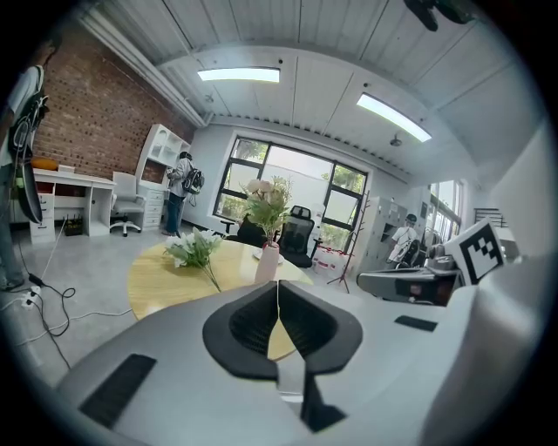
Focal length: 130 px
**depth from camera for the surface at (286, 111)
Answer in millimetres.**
2170 mm.

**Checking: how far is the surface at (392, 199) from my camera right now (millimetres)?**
2343 mm.

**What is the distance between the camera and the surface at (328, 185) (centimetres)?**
308.8 cm.

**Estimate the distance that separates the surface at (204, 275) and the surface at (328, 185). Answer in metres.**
3.285 m.

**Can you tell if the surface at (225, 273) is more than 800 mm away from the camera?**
No.

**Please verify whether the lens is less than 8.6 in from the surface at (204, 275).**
No.

